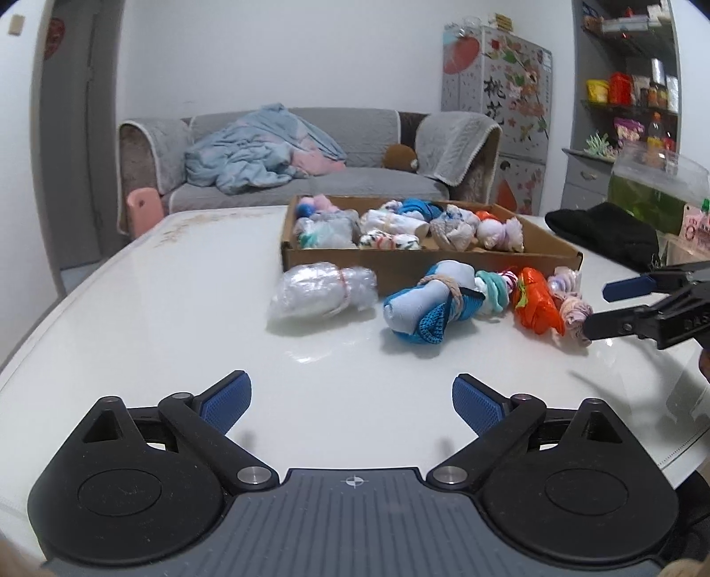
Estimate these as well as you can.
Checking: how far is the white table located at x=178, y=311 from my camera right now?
~10.5 inches
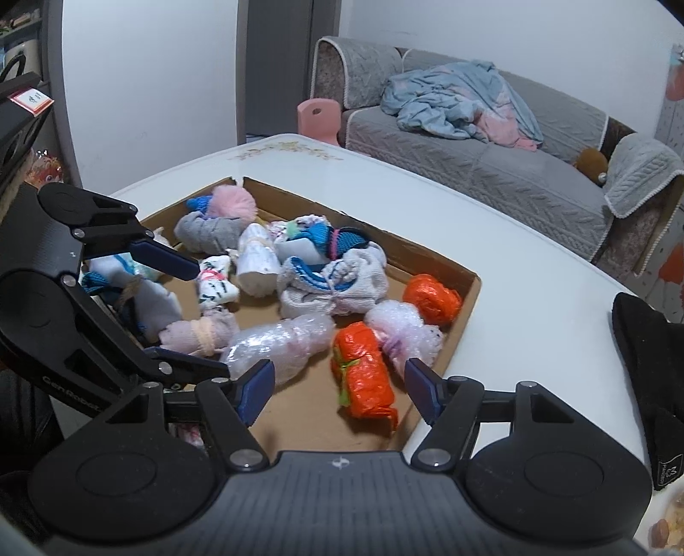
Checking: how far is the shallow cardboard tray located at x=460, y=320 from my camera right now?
~8.9 inches
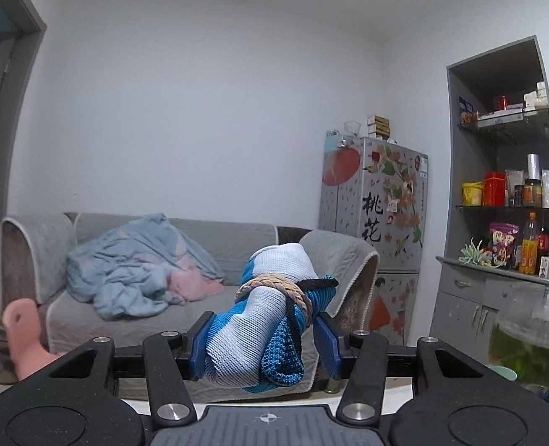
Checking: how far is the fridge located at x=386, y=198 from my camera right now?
~63.4 inches
